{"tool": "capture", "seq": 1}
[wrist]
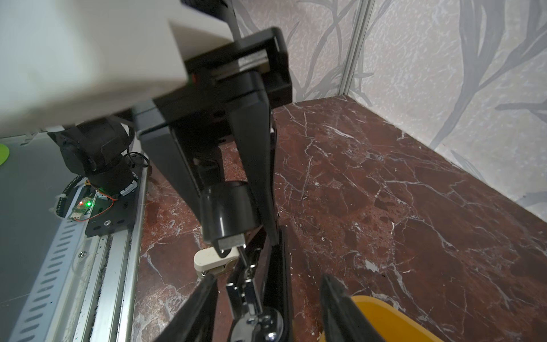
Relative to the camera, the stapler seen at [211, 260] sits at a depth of 26.1 cm.
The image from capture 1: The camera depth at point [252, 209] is 9.8 cm.
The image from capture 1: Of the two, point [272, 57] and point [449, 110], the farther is point [449, 110].
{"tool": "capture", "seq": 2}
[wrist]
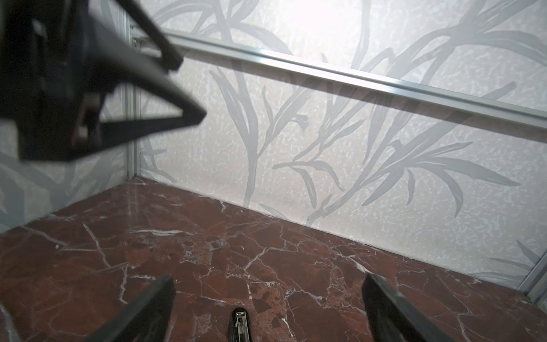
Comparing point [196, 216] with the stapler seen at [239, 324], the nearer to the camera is the stapler seen at [239, 324].
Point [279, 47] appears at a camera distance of 48.8 cm.
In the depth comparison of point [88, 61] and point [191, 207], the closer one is point [88, 61].
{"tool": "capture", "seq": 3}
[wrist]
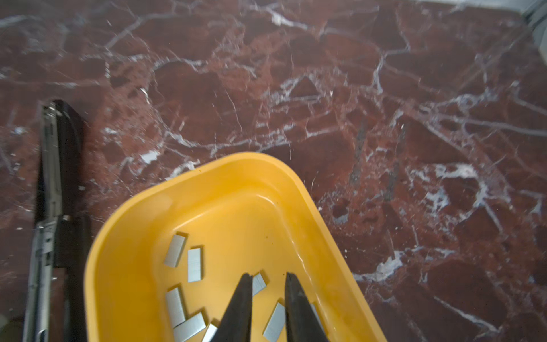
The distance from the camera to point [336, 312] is 16.5 cm.
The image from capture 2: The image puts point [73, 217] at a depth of 40.2 cm.
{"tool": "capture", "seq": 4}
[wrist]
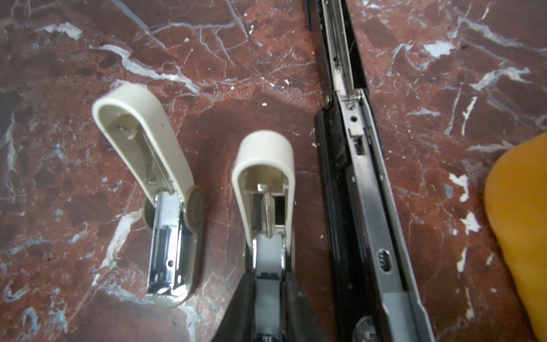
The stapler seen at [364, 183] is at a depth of 10.0 cm.
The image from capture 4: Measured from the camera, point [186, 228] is 11.5 cm away.
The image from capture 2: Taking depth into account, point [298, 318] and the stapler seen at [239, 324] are 10.5 cm apart.
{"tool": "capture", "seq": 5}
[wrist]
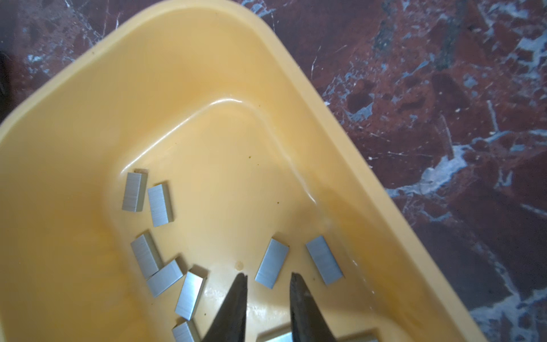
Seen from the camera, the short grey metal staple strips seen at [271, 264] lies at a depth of 12.5 cm.
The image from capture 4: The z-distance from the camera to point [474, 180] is 12.2 cm.
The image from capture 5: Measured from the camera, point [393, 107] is 13.2 cm away.
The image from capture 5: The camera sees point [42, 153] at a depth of 10.6 cm.
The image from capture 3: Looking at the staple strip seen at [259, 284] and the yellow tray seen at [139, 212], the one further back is the staple strip.
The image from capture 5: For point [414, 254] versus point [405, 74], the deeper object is point [405, 74].
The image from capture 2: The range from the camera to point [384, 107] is 48.6 cm.
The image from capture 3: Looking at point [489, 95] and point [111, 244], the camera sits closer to point [111, 244].
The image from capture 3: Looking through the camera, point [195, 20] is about 32.4 cm away.
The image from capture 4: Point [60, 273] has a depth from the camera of 12.9 cm.
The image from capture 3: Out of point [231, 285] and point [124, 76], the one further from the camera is point [124, 76].
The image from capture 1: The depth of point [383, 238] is 33.1 cm.
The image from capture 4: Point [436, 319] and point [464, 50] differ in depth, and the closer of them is point [436, 319].
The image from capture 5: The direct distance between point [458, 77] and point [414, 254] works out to 13.4 cm.
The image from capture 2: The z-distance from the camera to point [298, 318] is 30.9 cm.
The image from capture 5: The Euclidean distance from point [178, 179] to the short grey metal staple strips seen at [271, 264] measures 8.8 cm.
